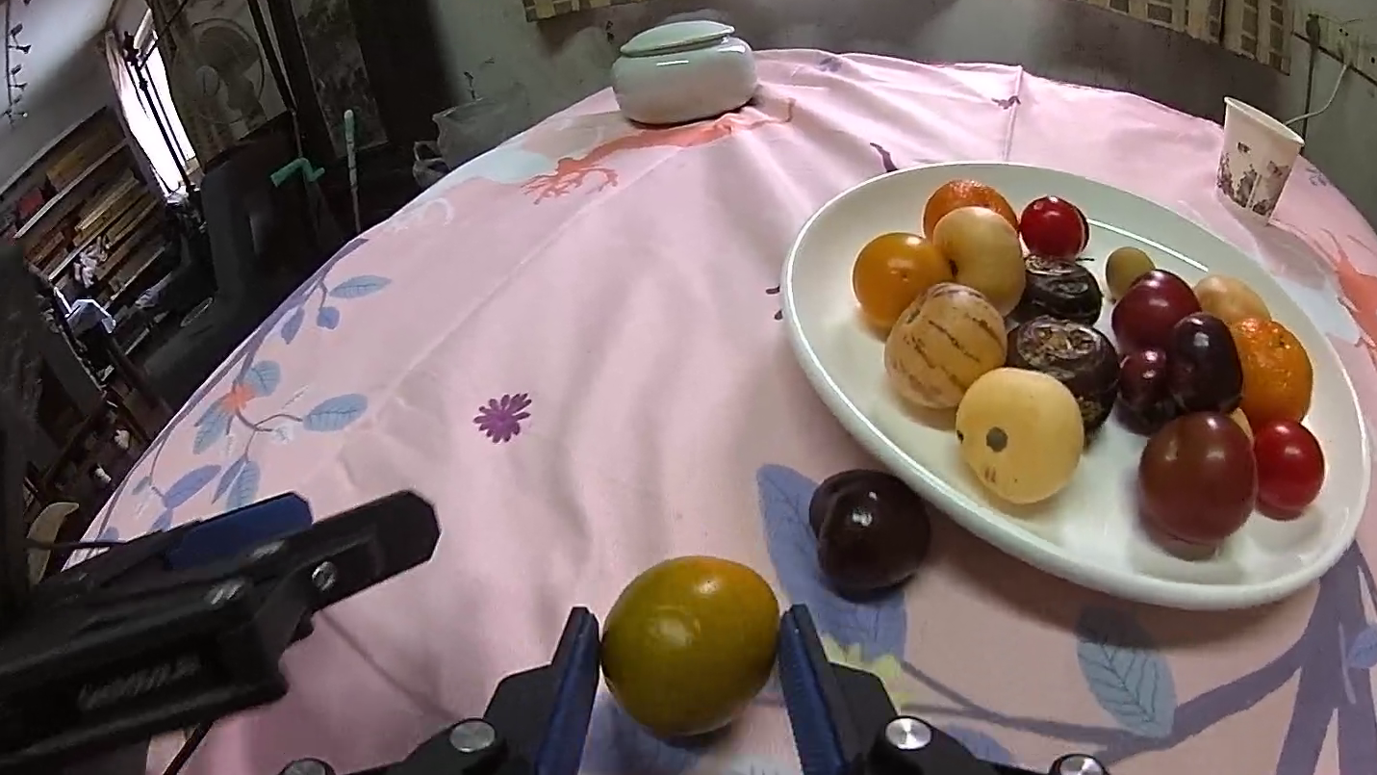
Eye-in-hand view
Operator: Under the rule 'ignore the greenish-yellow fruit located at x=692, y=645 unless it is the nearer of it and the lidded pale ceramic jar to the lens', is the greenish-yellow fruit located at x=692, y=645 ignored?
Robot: no
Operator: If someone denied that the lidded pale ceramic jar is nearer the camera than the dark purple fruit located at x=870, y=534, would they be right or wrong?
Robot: right
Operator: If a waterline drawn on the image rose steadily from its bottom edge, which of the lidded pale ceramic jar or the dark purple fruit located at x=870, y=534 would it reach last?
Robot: the lidded pale ceramic jar
